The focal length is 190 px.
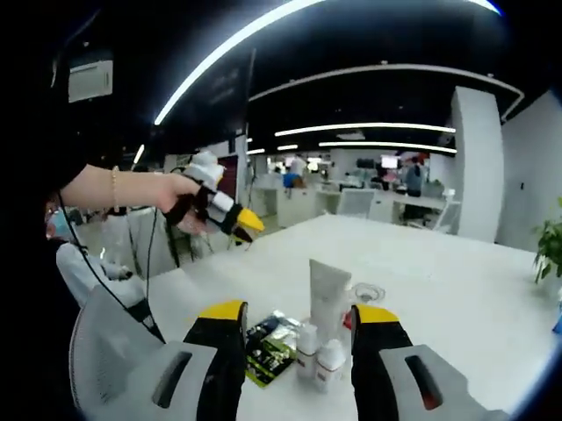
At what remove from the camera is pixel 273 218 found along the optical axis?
3879 millimetres

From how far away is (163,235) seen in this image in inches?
56.21

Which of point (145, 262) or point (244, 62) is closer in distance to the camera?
point (244, 62)

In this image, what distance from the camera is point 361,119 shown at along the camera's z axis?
4.054m

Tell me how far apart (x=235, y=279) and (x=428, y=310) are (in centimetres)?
52.7

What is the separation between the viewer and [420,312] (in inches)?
12.31

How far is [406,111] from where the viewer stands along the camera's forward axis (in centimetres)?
314.9

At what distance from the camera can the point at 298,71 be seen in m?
2.436

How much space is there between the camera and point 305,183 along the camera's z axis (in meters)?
3.172

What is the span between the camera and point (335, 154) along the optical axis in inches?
203.35

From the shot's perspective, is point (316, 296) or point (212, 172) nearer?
point (316, 296)

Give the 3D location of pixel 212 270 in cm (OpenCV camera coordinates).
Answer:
(-25.9, 17.1, 54.3)

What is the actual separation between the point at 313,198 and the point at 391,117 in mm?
3208

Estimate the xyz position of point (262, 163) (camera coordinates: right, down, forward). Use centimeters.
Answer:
(-89.9, -163.3, 534.9)

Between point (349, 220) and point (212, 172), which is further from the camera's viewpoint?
point (349, 220)

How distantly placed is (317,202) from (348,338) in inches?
104.25

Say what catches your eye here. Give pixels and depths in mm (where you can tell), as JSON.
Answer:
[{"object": "white tube", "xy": [327, 294], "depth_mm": 208}, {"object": "table", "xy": [457, 289]}, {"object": "dark green packet", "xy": [268, 346], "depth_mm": 269}]

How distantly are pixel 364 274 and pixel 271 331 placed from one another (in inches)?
13.15
